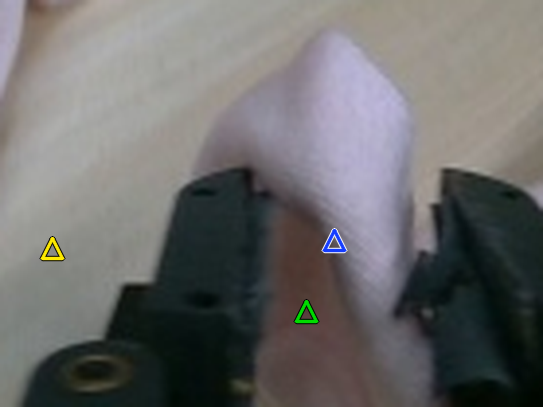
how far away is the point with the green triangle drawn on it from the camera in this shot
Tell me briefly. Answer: Somewhere near 104 mm.
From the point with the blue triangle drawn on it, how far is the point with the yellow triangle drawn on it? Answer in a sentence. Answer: It comes to 70 mm.
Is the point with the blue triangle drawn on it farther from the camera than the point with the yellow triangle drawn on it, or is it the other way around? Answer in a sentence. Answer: The point with the yellow triangle drawn on it sits farther back.
